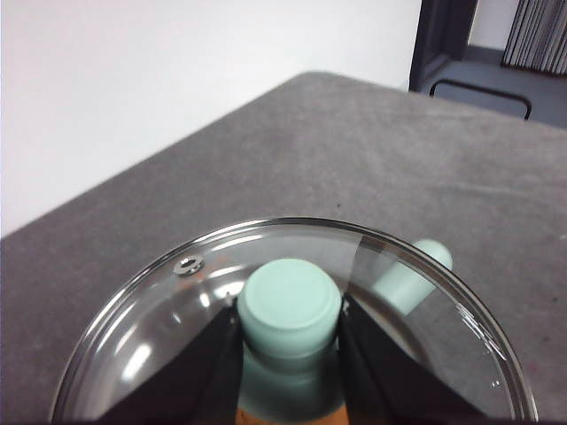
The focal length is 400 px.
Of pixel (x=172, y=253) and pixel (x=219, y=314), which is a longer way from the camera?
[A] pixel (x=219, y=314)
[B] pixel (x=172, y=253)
B
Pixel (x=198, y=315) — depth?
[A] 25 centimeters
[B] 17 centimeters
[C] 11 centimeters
B
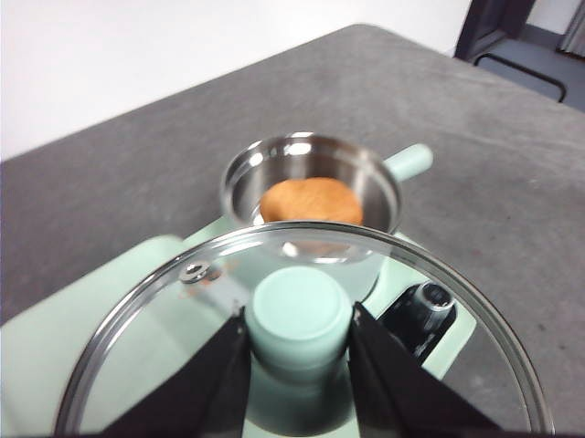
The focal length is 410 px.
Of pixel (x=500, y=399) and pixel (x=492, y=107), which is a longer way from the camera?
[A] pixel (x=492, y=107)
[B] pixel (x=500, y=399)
A
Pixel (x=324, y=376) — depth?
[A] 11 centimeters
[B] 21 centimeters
A
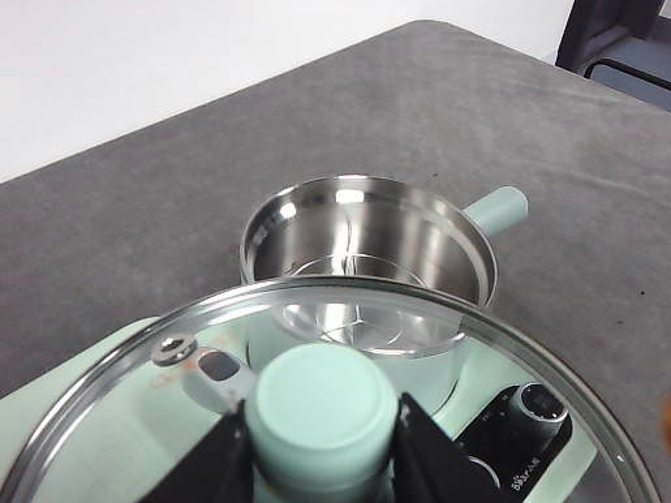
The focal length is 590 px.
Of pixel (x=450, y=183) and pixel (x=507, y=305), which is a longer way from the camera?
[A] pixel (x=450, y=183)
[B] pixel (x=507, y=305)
A
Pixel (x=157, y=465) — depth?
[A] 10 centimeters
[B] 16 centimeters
B
